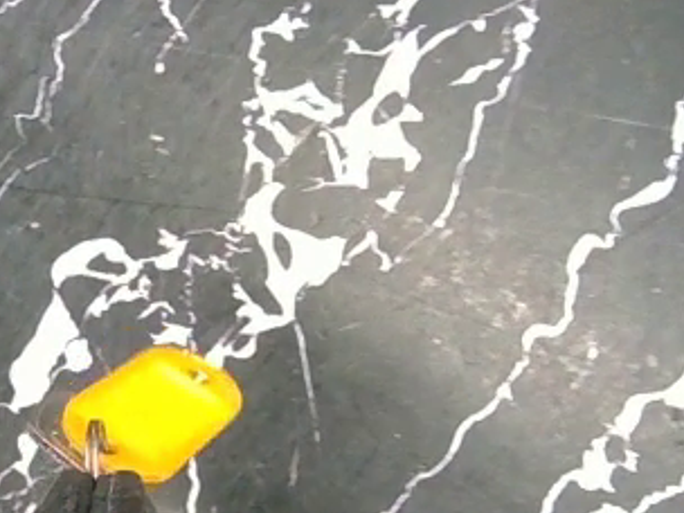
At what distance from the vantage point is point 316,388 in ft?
0.815

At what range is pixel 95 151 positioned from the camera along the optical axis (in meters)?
0.250

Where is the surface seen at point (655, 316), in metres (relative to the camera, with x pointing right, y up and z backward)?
(0.073, -0.015, -0.253)

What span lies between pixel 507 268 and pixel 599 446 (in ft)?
0.160

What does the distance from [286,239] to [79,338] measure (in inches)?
2.33

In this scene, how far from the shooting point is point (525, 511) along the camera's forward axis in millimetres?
249

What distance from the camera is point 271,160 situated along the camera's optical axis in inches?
9.90

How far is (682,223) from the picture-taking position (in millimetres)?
254

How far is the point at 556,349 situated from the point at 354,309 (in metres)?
0.050

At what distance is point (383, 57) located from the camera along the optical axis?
254mm

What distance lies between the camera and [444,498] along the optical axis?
0.248 m

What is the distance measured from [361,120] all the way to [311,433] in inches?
3.10

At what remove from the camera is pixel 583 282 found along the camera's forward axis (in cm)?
25.3

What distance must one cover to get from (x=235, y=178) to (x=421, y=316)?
0.190 feet

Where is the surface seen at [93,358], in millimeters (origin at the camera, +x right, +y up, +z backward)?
(-65, -26, -247)

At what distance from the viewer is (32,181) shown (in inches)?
9.79

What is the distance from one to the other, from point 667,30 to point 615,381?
84 mm

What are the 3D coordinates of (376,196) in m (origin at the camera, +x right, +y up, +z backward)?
(0.007, 0.014, -0.252)
